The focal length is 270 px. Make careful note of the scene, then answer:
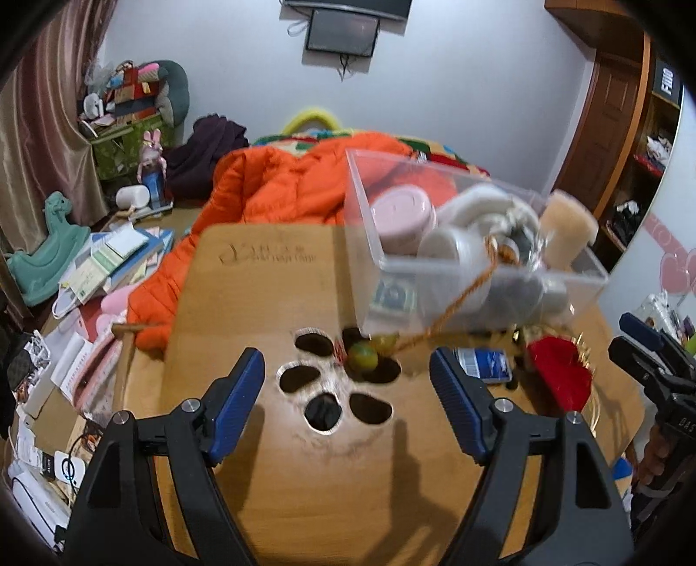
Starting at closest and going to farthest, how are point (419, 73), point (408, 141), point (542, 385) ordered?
point (542, 385)
point (408, 141)
point (419, 73)

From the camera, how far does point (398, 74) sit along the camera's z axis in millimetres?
1303

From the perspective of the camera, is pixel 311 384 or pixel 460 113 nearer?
pixel 311 384

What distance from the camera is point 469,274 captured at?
0.138m

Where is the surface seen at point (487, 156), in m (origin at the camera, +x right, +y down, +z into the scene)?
(1.112, -0.998, 1.759)

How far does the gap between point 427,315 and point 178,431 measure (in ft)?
0.486

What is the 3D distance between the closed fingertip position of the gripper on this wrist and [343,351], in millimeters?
43

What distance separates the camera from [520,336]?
19.3cm

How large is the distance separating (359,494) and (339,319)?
11.8 centimetres

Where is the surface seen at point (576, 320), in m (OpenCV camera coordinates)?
(0.280, 0.047, 0.236)

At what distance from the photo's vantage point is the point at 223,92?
1.232 metres

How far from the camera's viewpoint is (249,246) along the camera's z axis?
0.743ft

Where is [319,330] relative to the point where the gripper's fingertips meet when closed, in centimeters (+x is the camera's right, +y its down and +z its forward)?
(-1.9, -0.2, 5.0)

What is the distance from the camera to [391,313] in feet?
0.523

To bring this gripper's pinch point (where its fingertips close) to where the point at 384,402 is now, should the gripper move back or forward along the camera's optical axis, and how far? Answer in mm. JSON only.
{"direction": "forward", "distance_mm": 21}

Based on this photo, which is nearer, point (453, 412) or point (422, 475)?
point (453, 412)

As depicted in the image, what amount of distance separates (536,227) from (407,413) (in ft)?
0.509

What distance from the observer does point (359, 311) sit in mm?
182

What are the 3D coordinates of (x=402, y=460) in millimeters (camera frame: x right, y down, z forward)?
(31, 103, 126)

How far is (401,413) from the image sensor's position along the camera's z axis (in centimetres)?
14.7

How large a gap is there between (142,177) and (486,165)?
2250 mm

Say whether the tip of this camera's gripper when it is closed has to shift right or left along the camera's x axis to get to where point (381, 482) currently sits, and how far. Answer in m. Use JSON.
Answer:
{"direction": "right", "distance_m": 0.018}

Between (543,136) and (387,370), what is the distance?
2.544m

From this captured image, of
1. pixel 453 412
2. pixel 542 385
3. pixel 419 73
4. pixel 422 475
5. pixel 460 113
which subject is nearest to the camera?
pixel 453 412

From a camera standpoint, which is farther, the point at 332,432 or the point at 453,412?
the point at 332,432

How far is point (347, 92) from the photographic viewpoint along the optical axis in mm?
1380

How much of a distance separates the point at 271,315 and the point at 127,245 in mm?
590
